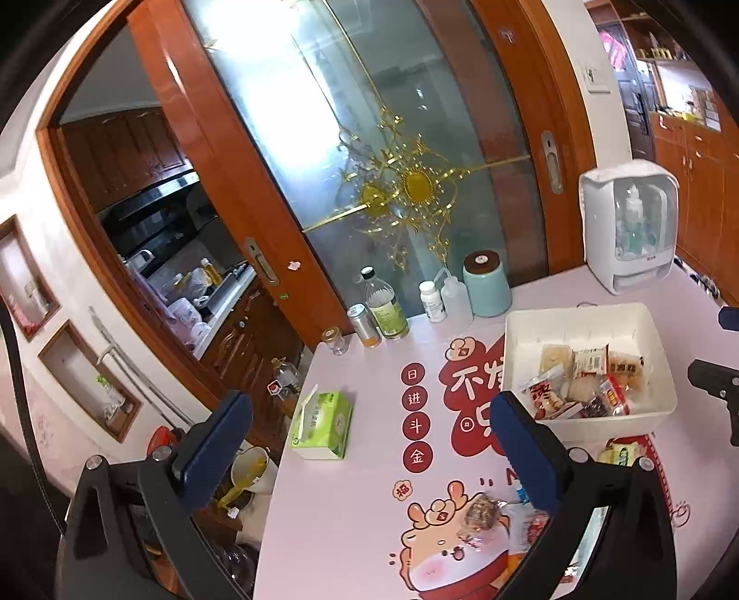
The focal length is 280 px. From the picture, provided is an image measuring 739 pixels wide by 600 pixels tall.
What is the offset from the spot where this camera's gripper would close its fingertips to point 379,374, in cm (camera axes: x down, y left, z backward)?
(10.9, -2.9, -52.7)

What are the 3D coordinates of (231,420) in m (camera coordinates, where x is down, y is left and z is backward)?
(0.037, 0.047, -0.086)

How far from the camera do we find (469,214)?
2.078ft

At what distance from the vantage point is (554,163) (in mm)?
502

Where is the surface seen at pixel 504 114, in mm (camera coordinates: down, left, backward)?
(-452, -312, -474)

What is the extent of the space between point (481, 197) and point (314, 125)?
0.425m

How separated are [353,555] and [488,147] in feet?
2.811

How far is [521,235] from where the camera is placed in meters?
0.652

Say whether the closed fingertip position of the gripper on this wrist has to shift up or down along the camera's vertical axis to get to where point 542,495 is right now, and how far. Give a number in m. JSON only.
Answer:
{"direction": "down", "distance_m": 0.019}

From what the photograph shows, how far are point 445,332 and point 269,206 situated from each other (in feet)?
1.732

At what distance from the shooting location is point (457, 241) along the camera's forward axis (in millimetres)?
676

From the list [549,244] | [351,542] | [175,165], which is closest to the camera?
[351,542]

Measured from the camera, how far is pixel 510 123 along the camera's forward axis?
0.483 m

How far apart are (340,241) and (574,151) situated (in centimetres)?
64.4

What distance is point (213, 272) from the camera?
1565mm

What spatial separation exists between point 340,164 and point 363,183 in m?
0.070

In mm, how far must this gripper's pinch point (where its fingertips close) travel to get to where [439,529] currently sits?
377

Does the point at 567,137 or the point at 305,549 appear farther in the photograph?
the point at 567,137

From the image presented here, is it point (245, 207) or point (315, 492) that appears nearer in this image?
point (315, 492)

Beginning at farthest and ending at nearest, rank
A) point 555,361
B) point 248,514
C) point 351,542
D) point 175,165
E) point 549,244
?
point 175,165 → point 248,514 → point 549,244 → point 555,361 → point 351,542

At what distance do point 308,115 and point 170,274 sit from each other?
5.583 ft

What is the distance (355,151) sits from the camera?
565mm

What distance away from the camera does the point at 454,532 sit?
0.319 meters

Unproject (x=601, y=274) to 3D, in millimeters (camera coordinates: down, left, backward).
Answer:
(-94, -573, -516)

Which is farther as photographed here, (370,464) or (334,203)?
(334,203)

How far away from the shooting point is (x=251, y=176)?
0.578 metres

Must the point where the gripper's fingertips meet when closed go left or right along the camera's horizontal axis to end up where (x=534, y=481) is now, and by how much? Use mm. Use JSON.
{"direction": "right", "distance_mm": 52}
